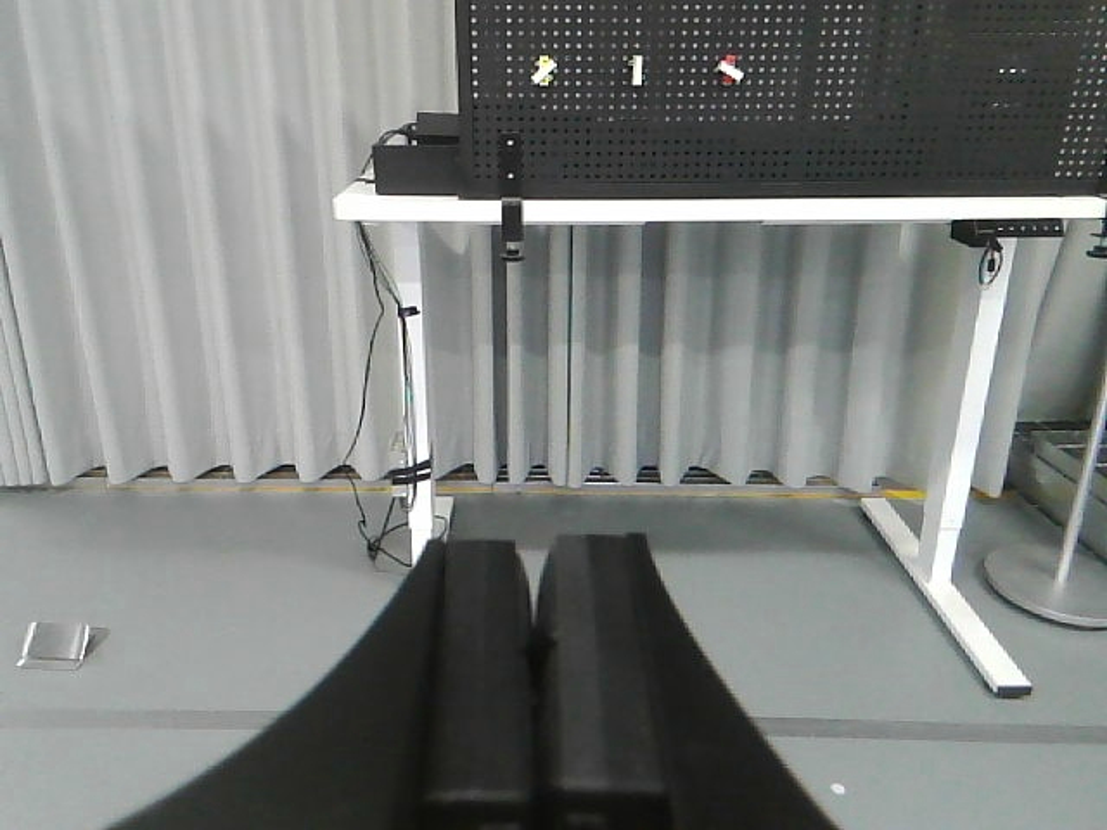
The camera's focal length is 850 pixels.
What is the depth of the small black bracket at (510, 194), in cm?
119.3
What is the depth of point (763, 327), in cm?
202.6
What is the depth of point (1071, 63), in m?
1.187
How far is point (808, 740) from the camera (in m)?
1.368
